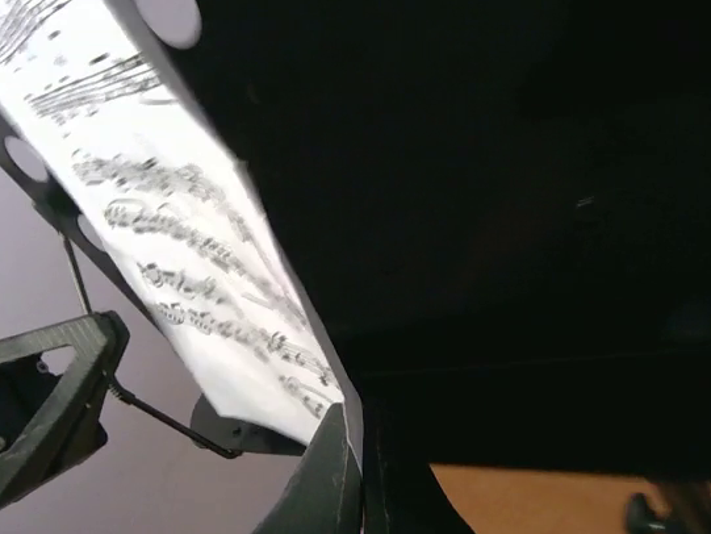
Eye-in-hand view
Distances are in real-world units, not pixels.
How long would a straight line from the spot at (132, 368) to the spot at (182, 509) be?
8.3 inches
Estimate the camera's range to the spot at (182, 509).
28.3 inches
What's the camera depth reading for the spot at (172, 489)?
28.0 inches
